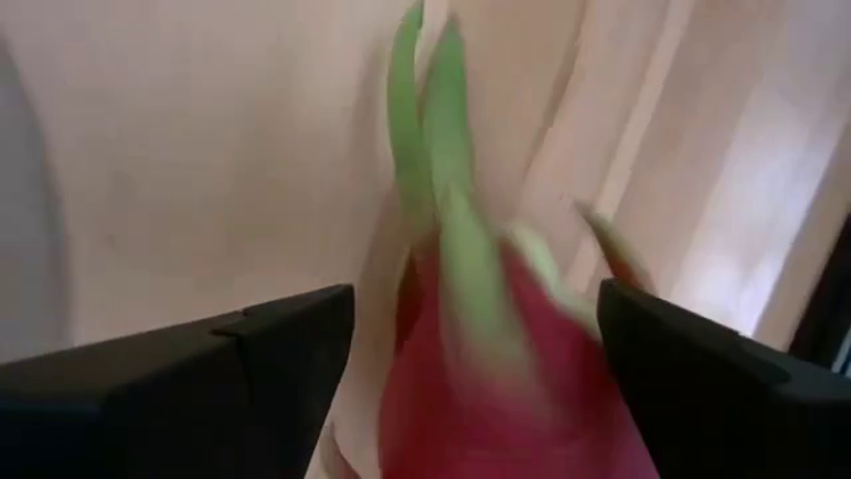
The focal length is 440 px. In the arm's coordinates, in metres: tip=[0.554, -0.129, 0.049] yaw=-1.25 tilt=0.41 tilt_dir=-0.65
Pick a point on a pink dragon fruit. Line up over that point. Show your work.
Pink dragon fruit: at (512, 359)
Going straight down, the gripper lands at: (410, 278)
Offset right in the image: about 0.011 m
Offset up in the image: about -0.011 m
Image right, in the arm's axes = (cos(yaw), sin(yaw)) = (cos(-1.25), sin(-1.25)) = (0.315, -0.949)
Image up, in the arm's axes = (-sin(yaw), cos(yaw)) = (0.949, 0.315)
Move = offset right * image right + offset up * image up = 0.011 * (0.315, -0.949) + (-0.011) * (0.949, 0.315) = (-0.007, -0.014) m
Target = tip + move = (0.554, -0.129) + (-0.007, -0.014) = (0.547, -0.143) m
Distance to move = sqrt((-0.007)^2 + (-0.014)^2) = 0.016 m
Lined up already (within 0.02 m)? 0.016 < 0.02, so yes
